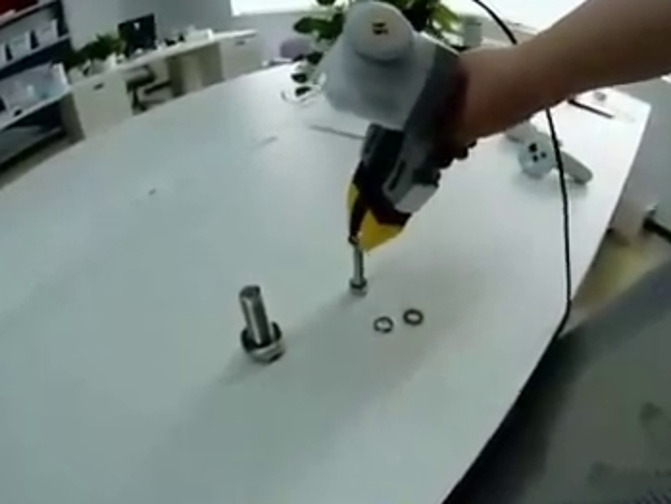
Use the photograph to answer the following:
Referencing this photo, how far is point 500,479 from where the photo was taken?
24.3 cm

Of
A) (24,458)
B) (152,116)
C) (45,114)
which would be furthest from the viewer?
(45,114)

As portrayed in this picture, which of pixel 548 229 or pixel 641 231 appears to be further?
pixel 641 231

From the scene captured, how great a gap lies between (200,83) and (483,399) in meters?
3.839

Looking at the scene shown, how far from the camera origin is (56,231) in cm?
56.6

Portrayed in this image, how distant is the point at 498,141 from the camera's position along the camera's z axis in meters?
0.737

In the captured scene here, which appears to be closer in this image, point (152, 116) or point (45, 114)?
point (152, 116)

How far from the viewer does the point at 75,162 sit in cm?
83.4

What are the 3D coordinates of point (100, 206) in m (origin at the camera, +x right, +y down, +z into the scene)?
(-0.395, -0.095, 0.611)

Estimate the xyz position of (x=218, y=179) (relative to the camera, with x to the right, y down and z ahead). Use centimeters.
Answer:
(-18.4, -12.0, 62.7)

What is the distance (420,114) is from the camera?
0.246 metres

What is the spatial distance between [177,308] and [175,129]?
648 mm

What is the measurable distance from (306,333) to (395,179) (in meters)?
0.158

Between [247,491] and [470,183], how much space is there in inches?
19.97

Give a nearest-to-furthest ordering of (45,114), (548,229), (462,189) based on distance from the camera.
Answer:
(548,229) < (462,189) < (45,114)

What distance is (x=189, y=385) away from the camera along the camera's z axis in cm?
31.7

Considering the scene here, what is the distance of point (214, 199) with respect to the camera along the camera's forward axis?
22.62 inches

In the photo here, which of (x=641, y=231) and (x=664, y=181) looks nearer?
(x=664, y=181)

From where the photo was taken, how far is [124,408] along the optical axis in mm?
298

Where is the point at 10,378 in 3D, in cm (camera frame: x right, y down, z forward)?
(-36.0, 11.6, 32.6)

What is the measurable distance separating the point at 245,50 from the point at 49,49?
3.052 metres

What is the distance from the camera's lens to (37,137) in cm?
394.1

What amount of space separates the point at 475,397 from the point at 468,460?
0.058 meters
